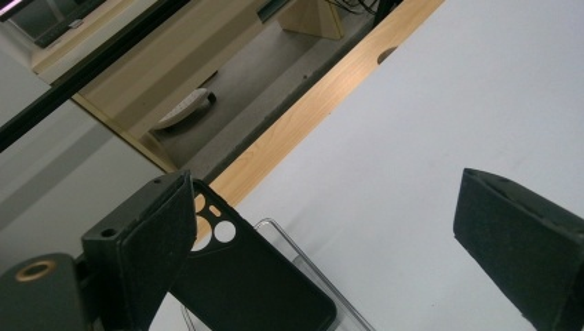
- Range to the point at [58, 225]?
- Roughly 1.20 metres from the viewpoint.
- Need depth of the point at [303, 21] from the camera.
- Roughly 1.76 metres.
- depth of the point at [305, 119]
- Depth: 0.45 metres.
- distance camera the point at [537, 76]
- Roughly 0.30 metres from the viewpoint.
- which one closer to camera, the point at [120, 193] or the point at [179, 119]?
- The point at [120, 193] sits closer.
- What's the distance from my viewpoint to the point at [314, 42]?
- 1.75 metres or so.
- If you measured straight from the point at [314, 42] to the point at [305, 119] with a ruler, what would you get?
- About 1.46 metres, straight-line.
